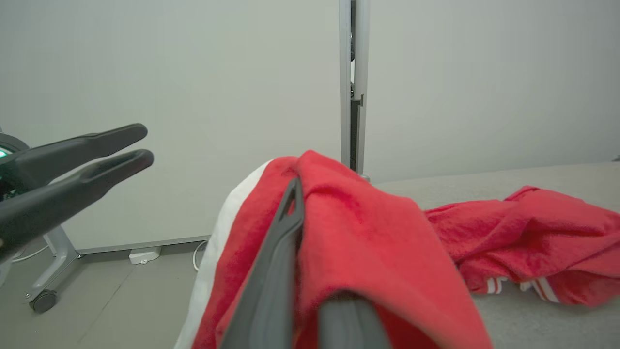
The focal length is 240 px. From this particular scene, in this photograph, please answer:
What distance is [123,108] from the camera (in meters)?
0.635

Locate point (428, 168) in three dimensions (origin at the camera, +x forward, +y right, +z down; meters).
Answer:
(0.815, 0.420, -0.016)

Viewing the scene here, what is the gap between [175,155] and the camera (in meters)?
0.705

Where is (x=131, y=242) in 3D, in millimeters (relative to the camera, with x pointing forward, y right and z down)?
(816, -614, 243)

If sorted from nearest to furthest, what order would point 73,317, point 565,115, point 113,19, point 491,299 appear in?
point 491,299 < point 113,19 < point 73,317 < point 565,115

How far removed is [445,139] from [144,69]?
2.978 feet

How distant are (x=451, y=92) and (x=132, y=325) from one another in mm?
1129

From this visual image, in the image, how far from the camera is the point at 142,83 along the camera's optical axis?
0.615 meters

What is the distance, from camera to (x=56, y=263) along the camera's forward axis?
74.5 cm

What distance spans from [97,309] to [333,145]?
2.838 feet

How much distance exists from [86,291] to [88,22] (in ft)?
2.619

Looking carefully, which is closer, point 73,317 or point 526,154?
point 73,317

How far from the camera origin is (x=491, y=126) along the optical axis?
766 millimetres

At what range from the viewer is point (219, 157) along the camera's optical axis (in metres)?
0.721

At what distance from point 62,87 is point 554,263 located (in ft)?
3.278

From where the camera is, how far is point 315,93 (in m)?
0.674

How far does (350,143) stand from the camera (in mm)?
763

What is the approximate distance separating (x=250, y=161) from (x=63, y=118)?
523 mm

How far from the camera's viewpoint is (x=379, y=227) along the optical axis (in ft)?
0.261

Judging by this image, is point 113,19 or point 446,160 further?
point 446,160

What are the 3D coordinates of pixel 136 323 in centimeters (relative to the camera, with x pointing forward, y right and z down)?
(63.2, -47.0, 41.3)

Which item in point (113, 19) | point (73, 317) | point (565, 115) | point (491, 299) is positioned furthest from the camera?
point (565, 115)

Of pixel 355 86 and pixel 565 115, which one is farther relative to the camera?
pixel 565 115
